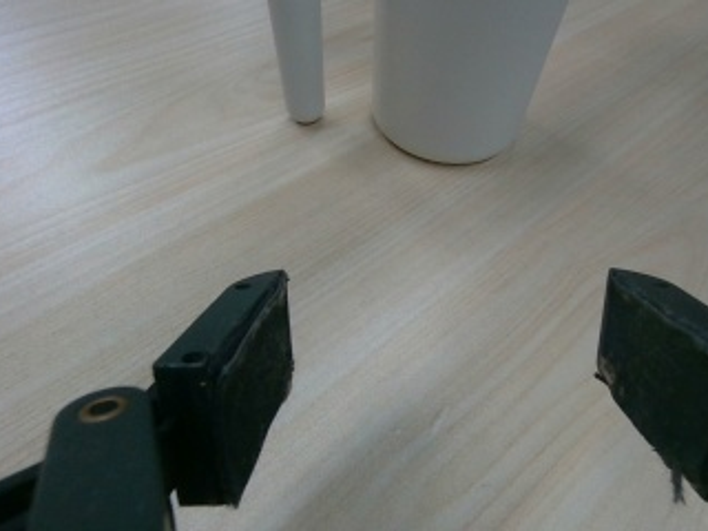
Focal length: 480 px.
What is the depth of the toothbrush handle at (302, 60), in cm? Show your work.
Actual span ≈ 1.7 cm
Edges: (279, 62), (320, 60)
Apparent span = √((320 - 279)² + (62 - 60)²) = 41 px
Distance from the camera = focal length · actual span / apparent span = 480 · 1.7 / 41 = 19.9 cm
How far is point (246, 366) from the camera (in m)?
0.075
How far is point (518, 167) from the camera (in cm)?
21.8
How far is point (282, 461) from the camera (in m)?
0.133
